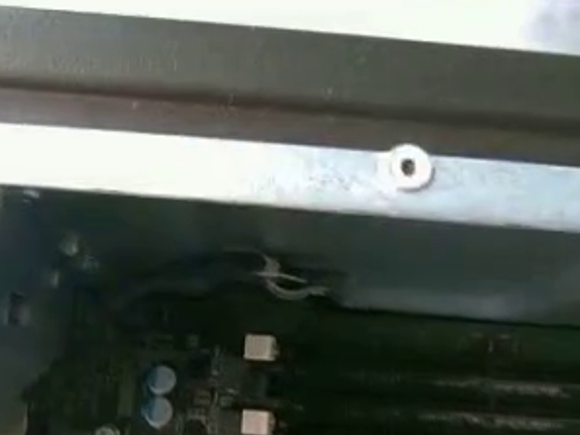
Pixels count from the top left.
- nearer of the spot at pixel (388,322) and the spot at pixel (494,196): spot at pixel (494,196)
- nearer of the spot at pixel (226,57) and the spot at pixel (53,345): spot at pixel (226,57)
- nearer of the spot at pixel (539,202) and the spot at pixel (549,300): spot at pixel (539,202)
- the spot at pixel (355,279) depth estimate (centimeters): 20
